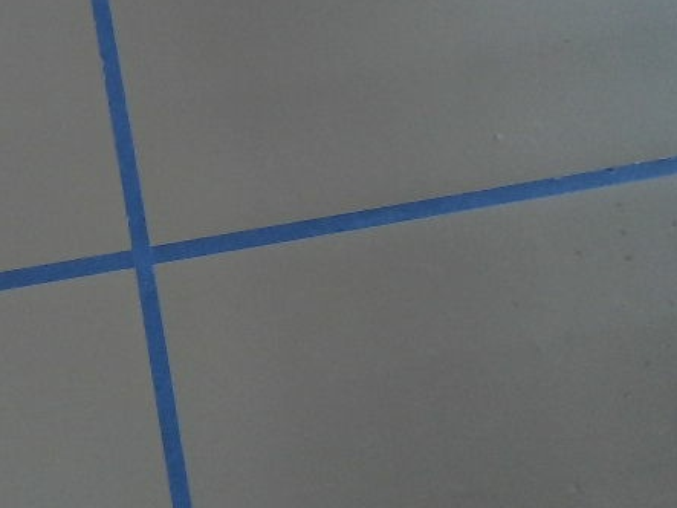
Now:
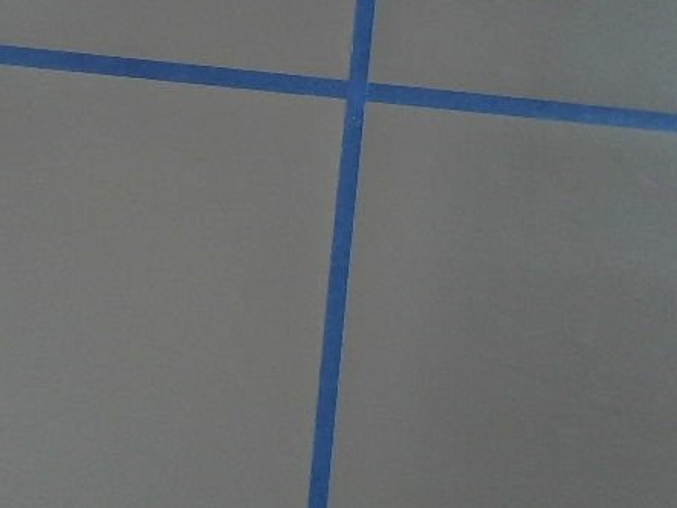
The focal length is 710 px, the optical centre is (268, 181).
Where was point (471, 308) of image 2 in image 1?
[303, 432]
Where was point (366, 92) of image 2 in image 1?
[150, 256]
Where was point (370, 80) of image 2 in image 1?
[152, 244]
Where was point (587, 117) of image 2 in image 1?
[360, 222]
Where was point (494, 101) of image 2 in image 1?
[271, 232]
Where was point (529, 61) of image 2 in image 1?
[293, 187]
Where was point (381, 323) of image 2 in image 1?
[222, 472]
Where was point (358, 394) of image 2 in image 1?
out of view
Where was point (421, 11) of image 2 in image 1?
[183, 168]
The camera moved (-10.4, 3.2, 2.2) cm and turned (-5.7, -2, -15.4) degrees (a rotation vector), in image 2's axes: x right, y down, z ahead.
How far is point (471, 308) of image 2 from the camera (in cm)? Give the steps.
In image 1: (303, 432)
Lens distortion: small
Without the rotation = (303, 432) rotated by (5.7, 2, 15.4) degrees = (269, 359)
Disparity in x = 269 - 471 = -202 px
Pixels from centre = 269 - 268 = 1 px
Depth = (focal length * move right - pixels from centre * move ahead) / disparity = (710 * (-10.4) - 1 * 2.2) / (-202) = (-7384 - 2.2) / (-202) = -7386.2 / (-202) = 36.6 cm
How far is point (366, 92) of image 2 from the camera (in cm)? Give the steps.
In image 1: (150, 256)
Lens distortion: small
Without the rotation = (150, 256) rotated by (5.7, 2, 15.4) degrees = (169, 155)
Disparity in x = 169 - 366 = -197 px
Pixels from centre = 169 - 268 = -99 px
Depth = (focal length * move right - pixels from centre * move ahead) / disparity = (710 * (-10.4) - (-99) * 2.2) / (-197) = (-7384 - (-217.8)) / (-197) = -7166.2 / (-197) = 36.4 cm
